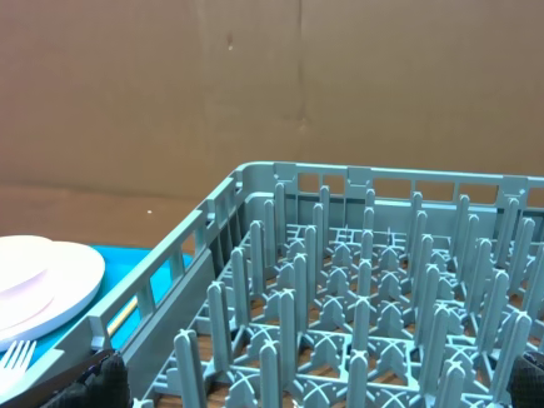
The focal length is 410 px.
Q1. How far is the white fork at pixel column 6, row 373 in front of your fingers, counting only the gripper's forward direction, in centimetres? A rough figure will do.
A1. 16 centimetres

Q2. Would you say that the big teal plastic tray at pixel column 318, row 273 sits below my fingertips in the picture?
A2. no

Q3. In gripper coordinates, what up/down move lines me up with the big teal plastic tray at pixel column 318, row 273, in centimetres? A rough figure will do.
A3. 16 centimetres down

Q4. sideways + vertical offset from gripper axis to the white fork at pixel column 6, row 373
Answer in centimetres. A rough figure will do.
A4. 25 centimetres to the left; 17 centimetres down

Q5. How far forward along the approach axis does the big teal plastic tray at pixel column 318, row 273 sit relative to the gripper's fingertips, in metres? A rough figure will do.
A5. 0.31 metres

